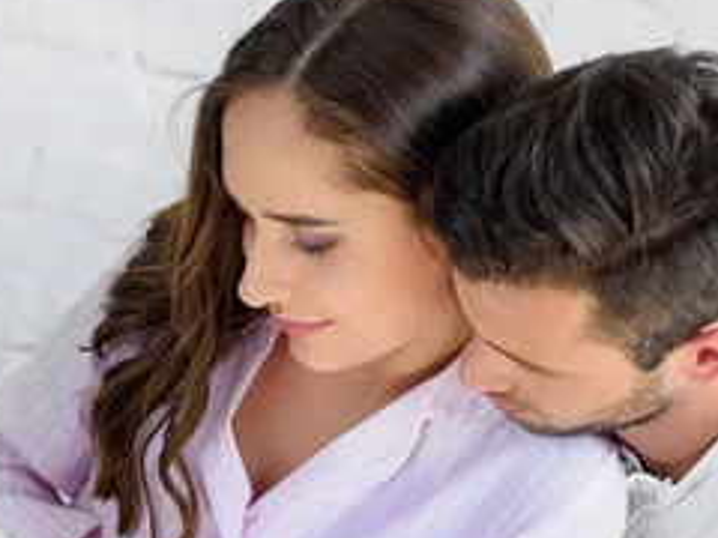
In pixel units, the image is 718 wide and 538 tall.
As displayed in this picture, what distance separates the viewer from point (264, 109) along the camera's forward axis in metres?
1.41

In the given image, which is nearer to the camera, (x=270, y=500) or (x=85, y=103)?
(x=270, y=500)

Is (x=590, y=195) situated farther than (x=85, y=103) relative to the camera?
No

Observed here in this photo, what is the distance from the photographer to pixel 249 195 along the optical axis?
55.8 inches

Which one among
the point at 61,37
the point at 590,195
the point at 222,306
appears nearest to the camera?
the point at 590,195

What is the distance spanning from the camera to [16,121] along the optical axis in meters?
2.53

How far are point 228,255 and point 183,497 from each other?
17 cm

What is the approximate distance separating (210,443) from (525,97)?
369 millimetres

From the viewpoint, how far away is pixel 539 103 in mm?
1340

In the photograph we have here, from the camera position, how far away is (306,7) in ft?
4.69

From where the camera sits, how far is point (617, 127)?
1316 mm

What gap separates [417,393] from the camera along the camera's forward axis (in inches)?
59.0

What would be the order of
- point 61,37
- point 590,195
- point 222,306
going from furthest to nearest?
point 61,37, point 222,306, point 590,195

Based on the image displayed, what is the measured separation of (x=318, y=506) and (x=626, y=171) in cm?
35

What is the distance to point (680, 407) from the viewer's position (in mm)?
1458

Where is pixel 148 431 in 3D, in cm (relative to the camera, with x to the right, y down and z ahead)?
(-15, 12, 159)

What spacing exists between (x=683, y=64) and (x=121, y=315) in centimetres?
48

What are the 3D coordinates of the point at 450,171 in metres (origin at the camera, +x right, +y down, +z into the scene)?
(0.06, -0.06, 1.37)

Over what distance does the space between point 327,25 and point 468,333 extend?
25 centimetres

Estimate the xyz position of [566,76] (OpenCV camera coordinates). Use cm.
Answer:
(13, -12, 136)

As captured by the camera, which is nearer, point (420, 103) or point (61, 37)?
point (420, 103)

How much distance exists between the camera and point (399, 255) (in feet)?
4.70

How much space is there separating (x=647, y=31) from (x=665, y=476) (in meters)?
1.04
